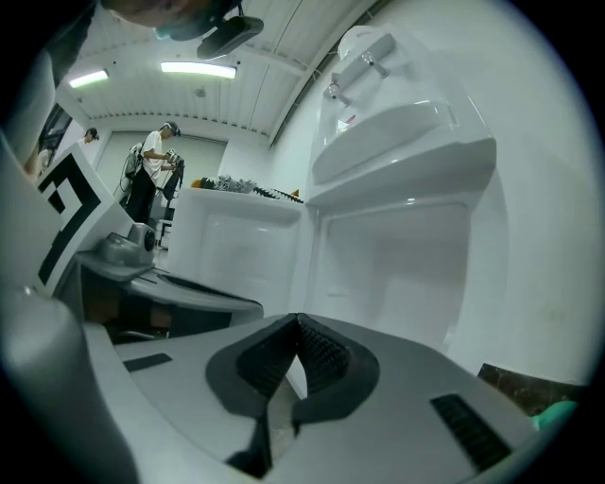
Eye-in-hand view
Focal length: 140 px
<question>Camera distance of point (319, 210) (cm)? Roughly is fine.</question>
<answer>Its depth is about 29 centimeters.</answer>
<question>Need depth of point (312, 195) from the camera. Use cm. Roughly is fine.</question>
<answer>Somewhere near 26 centimeters.</answer>
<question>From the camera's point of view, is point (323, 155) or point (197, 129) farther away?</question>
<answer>That's point (197, 129).</answer>
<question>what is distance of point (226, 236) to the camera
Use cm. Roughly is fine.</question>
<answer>It's roughly 28 centimeters from the lens.</answer>
